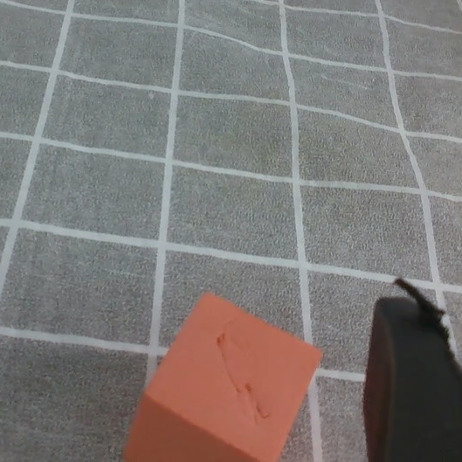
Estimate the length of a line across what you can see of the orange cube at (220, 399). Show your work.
True size ≈ 3.4 cm
Opposite edges: (155, 372), (292, 429)
Size in pixels = √((292 − 155)² + (429 − 372)²) = 148 px
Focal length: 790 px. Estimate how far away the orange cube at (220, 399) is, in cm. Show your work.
Distance from the camera = focal length × true size / size in pixels = 790 × 3.4 / 148 = 18.1 cm
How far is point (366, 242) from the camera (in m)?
0.272
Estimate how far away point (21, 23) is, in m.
0.317
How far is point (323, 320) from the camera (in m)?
0.245
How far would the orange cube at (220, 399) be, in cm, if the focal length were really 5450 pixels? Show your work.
Distance from the camera = focal length × true size / size in pixels = 5450 × 3.4 / 148 = 125.2 cm
